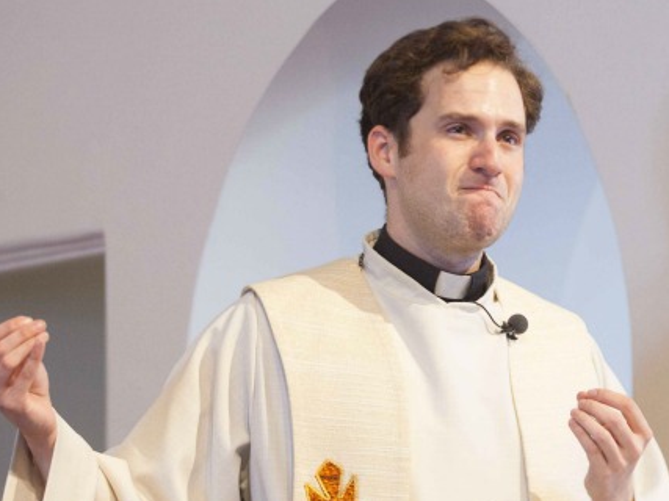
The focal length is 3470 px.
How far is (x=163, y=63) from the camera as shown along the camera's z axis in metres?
11.8

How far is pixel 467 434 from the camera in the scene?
7112 mm

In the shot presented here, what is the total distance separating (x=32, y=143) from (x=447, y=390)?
5413 millimetres

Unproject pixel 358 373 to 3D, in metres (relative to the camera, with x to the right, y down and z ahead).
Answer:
(0.05, 0.25, 7.12)

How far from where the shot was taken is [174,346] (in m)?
11.5

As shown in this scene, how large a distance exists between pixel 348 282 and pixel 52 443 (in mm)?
1447

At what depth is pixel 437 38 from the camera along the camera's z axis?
731 cm

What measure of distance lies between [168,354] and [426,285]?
4239mm

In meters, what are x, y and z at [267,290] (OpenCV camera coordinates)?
(-0.14, 0.08, 7.25)

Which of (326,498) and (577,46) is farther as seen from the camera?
(577,46)

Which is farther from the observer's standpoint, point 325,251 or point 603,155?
point 325,251

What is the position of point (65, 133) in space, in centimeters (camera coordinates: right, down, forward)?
(-95, -41, 1223)

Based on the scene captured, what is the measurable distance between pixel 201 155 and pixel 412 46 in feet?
13.8

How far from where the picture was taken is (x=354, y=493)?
684 centimetres

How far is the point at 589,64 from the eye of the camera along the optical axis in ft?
31.1

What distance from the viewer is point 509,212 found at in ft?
23.5

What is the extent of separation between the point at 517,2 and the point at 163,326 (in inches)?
87.6

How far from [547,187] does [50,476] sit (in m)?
6.25

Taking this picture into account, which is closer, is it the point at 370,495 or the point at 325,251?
the point at 370,495

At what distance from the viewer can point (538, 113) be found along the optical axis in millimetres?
7786

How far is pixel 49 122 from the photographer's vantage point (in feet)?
40.5

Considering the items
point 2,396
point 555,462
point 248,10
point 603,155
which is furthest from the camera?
point 248,10

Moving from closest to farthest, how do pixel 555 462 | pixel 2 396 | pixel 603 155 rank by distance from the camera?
pixel 2 396
pixel 555 462
pixel 603 155
